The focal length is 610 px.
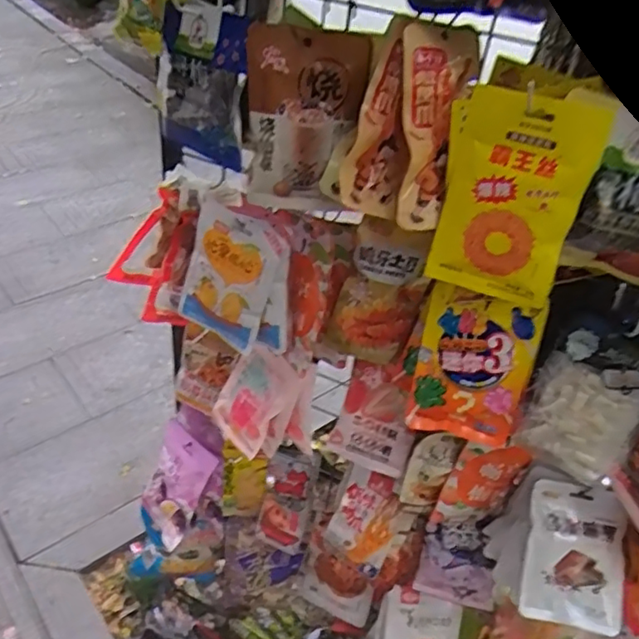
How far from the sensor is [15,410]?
5.789 ft

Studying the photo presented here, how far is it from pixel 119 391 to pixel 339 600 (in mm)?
1075

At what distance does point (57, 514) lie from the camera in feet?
5.020

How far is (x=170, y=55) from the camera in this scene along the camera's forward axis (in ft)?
2.088

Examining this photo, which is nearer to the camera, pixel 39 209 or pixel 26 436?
pixel 26 436

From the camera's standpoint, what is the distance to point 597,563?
2.292ft

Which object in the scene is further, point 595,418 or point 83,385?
point 83,385

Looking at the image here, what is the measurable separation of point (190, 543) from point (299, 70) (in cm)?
82.5

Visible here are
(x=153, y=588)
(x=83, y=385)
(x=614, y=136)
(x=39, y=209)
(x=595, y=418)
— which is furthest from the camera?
(x=39, y=209)

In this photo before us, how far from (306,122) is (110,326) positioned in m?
1.718

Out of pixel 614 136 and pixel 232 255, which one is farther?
pixel 232 255

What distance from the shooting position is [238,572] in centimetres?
105.7

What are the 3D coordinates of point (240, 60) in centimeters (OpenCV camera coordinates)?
(-7.5, -24.3, 57.7)

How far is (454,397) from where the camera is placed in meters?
0.659

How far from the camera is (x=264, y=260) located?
2.218 feet

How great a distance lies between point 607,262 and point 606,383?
127 millimetres

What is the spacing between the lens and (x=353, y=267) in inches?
27.07

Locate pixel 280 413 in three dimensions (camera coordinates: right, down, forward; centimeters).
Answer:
(-5.3, 12.6, 82.2)

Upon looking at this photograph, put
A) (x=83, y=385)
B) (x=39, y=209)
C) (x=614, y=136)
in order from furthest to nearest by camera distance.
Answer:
1. (x=39, y=209)
2. (x=83, y=385)
3. (x=614, y=136)

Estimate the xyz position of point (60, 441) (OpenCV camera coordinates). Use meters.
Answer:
(-0.722, 0.342, 1.712)

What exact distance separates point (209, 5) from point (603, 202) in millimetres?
404

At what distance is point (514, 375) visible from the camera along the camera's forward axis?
65.0cm

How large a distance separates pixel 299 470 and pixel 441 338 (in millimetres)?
386
